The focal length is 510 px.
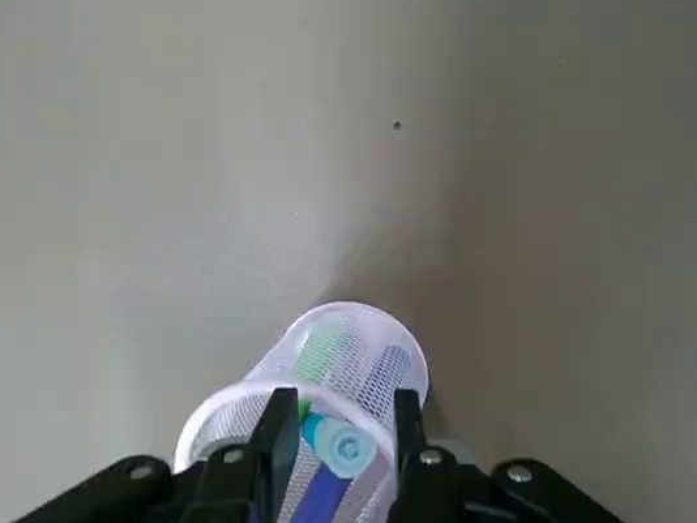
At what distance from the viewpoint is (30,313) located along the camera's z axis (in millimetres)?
315

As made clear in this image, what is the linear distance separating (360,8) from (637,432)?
9.64 inches

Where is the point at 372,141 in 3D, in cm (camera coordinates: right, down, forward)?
(1.2, -5.7, 24.1)

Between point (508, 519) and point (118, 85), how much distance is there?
0.869 ft

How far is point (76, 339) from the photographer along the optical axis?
1.026 ft

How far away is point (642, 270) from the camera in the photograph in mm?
227

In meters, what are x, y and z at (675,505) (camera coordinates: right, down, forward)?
(0.167, 0.125, 0.252)

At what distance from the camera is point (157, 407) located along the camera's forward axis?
312mm

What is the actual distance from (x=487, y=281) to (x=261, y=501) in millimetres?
164

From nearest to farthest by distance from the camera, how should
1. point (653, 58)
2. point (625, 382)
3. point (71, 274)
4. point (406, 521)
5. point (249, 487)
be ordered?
point (406, 521) → point (249, 487) → point (653, 58) → point (625, 382) → point (71, 274)

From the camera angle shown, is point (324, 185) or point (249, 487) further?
point (324, 185)

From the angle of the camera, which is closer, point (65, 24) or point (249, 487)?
point (249, 487)

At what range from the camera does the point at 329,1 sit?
229 millimetres

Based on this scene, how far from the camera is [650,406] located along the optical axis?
242mm

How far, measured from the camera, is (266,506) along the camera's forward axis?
11.9 centimetres

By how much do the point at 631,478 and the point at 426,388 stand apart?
0.115 meters

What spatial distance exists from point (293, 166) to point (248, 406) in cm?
12.1

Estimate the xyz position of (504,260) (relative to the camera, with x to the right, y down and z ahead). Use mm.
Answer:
(75, -1, 240)

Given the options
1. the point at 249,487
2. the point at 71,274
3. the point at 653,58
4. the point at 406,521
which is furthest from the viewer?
the point at 71,274

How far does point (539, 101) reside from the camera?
0.219 metres

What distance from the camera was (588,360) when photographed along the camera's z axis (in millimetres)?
243

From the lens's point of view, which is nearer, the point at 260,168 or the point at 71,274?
the point at 260,168

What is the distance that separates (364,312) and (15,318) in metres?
0.223
